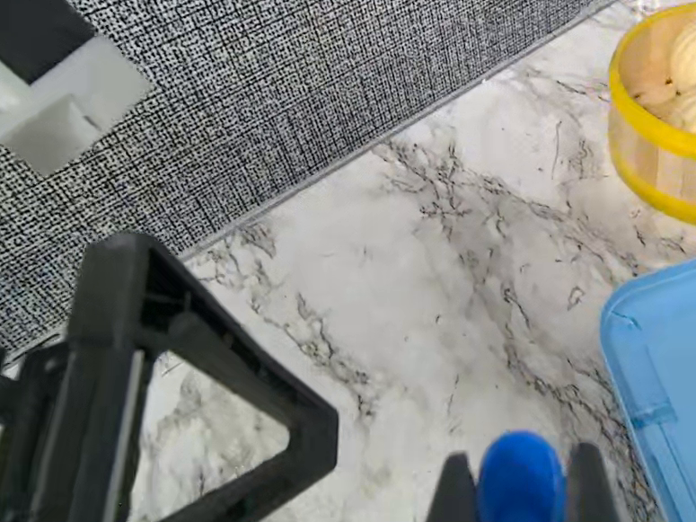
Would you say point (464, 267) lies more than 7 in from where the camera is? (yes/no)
yes
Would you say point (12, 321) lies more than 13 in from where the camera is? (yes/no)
yes
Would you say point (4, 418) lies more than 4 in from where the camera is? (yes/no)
yes
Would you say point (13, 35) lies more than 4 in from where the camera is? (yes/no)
yes
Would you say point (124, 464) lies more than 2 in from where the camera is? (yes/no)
yes
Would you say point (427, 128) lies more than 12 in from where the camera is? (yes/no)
yes
